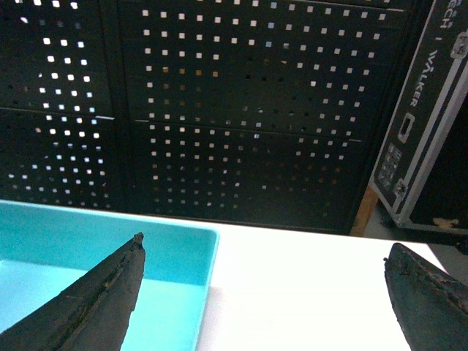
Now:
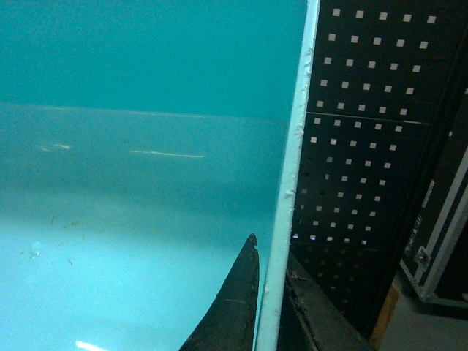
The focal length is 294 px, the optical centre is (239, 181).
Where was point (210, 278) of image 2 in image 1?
out of view
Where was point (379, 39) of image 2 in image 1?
out of view
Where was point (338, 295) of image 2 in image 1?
[325, 189]
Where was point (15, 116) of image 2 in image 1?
out of view
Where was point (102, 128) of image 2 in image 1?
out of view
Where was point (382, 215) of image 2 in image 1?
[366, 104]
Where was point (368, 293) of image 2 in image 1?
[351, 186]
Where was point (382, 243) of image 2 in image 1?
[366, 133]
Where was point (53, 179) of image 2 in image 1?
out of view
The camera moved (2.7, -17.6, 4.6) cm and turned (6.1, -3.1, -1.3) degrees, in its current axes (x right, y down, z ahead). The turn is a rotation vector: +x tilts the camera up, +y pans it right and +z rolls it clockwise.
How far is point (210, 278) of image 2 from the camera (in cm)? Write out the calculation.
Match in image 1: out of view, so can't triangulate
Estimated depth: about 16.0 cm
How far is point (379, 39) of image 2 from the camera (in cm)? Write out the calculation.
Match in image 1: out of view, so can't triangulate
Estimated depth: about 50.1 cm
